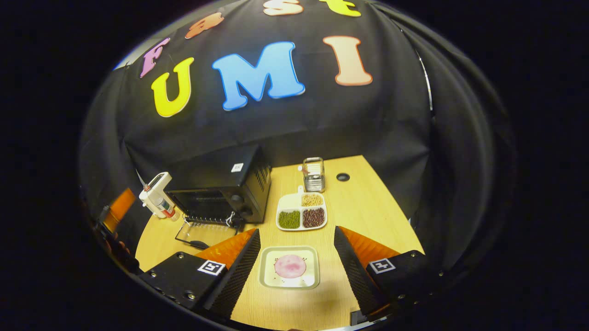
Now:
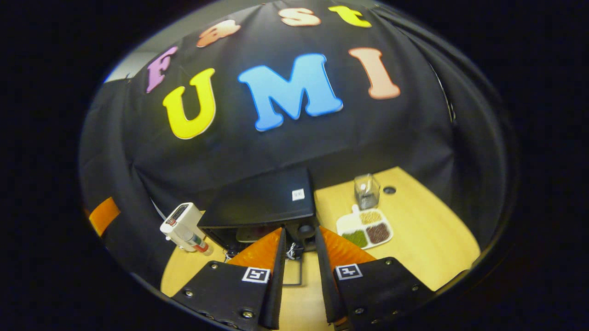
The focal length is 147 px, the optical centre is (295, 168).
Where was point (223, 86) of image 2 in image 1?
[201, 72]
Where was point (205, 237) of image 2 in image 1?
[173, 204]
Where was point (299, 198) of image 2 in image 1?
[237, 170]
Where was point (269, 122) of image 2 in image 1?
[234, 103]
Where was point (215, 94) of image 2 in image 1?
[192, 79]
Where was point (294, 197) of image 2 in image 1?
[233, 169]
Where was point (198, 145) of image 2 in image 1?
[176, 122]
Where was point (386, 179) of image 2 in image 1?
[344, 166]
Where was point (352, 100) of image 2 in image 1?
[316, 86]
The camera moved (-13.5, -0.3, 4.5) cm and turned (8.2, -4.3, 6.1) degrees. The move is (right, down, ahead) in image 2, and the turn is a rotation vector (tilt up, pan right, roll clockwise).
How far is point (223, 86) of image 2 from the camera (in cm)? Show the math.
Match in image 1: (201, 72)
Lens distortion: too large to triangulate
Estimated depth ~ 42.7 cm
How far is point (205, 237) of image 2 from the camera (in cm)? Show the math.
Match in image 1: (173, 204)
Lens distortion: too large to triangulate
Estimated depth ~ 50.5 cm
